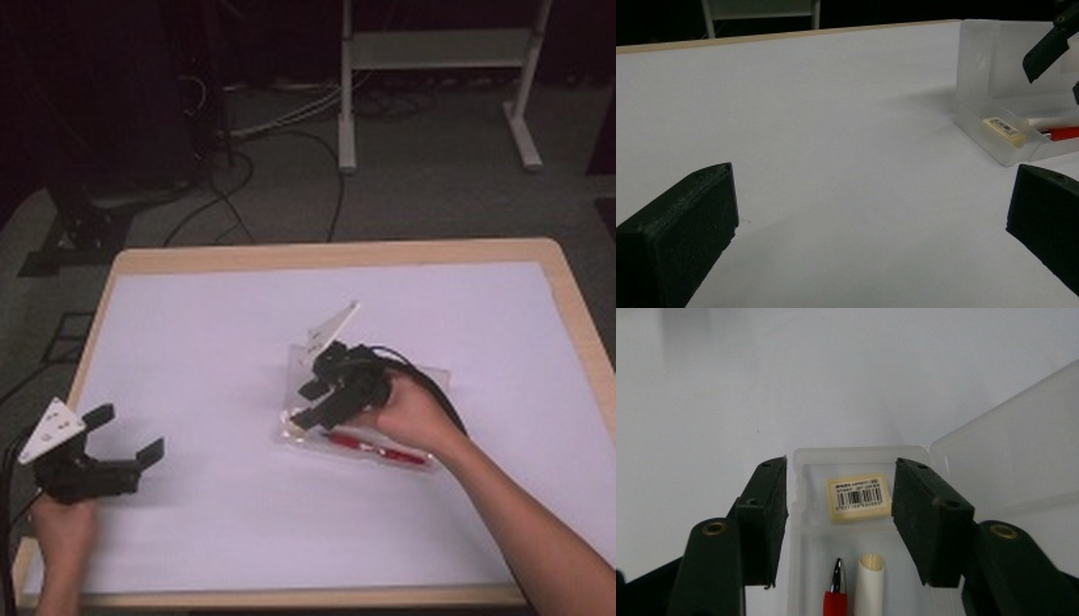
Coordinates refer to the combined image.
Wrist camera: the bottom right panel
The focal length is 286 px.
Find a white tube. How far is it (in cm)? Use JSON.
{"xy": [870, 582], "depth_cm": 13.5}
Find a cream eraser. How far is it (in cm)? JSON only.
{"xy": [859, 496], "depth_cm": 14.8}
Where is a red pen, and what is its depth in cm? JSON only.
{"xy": [835, 596], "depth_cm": 13.3}
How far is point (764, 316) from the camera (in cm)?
22.4
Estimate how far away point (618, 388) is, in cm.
20.8
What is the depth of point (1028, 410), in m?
0.104
